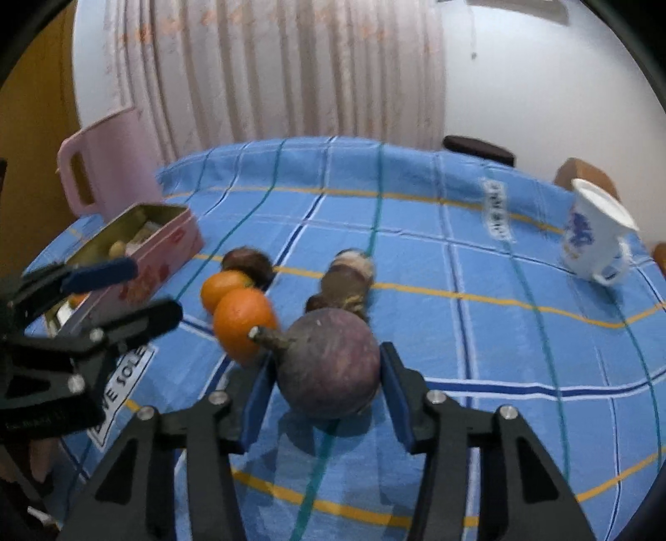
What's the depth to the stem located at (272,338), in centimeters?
Around 9.5 centimeters
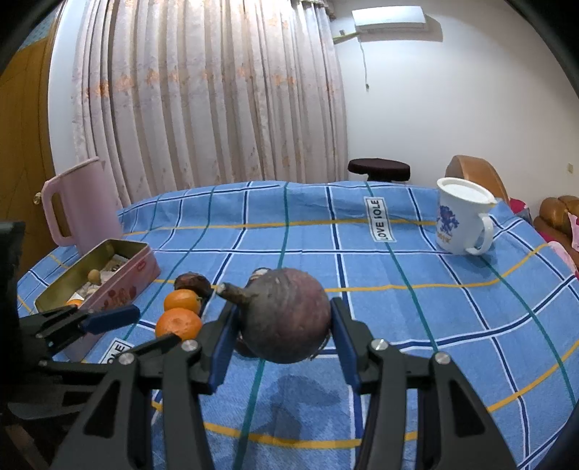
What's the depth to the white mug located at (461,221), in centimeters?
Around 23.2 centimeters
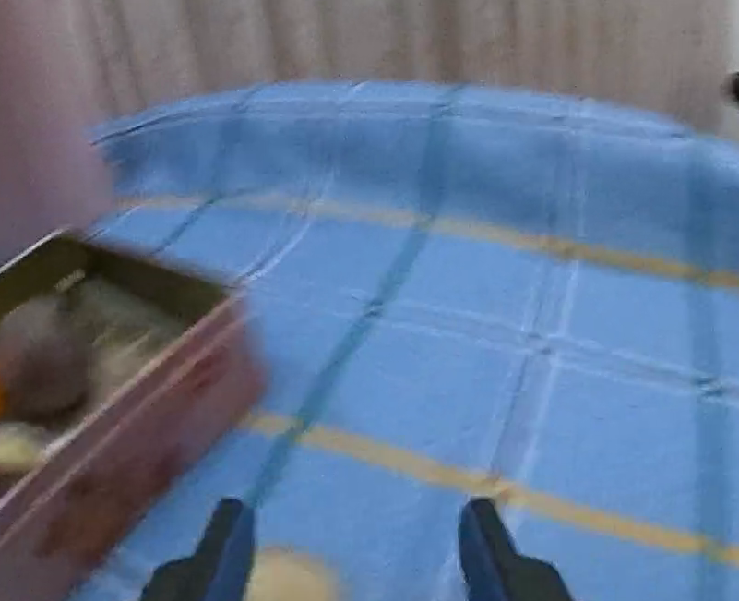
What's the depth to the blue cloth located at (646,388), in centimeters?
Around 20.4 centimeters
